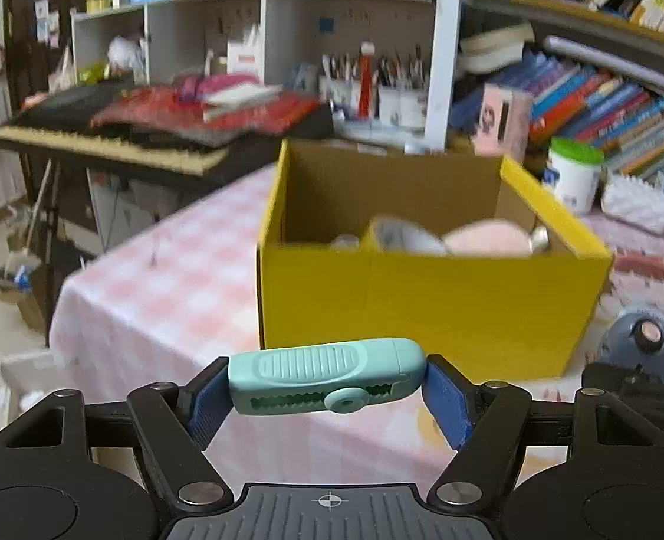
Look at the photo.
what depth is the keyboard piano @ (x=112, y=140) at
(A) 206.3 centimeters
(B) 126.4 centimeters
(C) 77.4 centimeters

(C) 77.4 centimeters

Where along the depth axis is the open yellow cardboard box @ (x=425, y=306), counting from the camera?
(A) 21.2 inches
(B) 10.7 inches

(B) 10.7 inches

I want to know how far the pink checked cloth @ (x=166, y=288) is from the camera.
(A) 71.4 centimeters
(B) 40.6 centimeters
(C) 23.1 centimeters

(B) 40.6 centimeters

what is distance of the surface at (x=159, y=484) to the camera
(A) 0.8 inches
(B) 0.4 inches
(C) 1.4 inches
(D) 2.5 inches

(D) 2.5 inches

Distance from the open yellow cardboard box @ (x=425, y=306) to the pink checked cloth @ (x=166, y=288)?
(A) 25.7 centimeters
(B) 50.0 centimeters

(A) 25.7 centimeters

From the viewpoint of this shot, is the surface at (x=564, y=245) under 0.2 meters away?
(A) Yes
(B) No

(B) No

